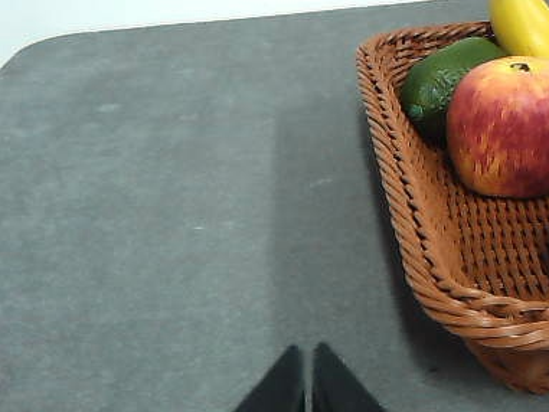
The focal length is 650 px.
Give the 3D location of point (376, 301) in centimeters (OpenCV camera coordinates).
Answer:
(4.8, 4.5, 30.5)

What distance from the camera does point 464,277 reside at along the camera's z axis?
0.28 m

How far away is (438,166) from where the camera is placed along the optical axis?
37.8cm

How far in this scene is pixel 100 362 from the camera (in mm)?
293

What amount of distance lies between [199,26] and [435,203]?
1.460 ft

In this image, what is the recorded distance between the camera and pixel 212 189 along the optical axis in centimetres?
40.8

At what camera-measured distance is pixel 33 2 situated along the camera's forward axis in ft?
2.27

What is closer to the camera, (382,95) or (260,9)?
(382,95)

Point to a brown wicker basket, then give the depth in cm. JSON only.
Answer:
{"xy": [515, 321], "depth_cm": 20.3}

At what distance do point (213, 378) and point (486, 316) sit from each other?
0.12m

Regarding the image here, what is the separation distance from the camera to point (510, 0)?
15.27 inches

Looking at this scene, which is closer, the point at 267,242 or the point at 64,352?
the point at 64,352

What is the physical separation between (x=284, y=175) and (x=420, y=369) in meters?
0.18

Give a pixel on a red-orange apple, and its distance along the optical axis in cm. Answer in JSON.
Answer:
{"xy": [518, 126], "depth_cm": 31.0}

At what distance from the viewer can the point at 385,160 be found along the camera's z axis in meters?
0.30

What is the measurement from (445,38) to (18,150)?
310 mm

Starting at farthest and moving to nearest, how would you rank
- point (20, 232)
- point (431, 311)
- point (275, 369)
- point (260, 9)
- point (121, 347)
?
1. point (260, 9)
2. point (20, 232)
3. point (121, 347)
4. point (431, 311)
5. point (275, 369)

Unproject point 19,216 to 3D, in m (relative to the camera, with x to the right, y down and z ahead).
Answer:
(-0.153, 0.007, 0.404)

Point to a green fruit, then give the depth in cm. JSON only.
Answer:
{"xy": [443, 81], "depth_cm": 37.5}

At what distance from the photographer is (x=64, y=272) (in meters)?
0.35
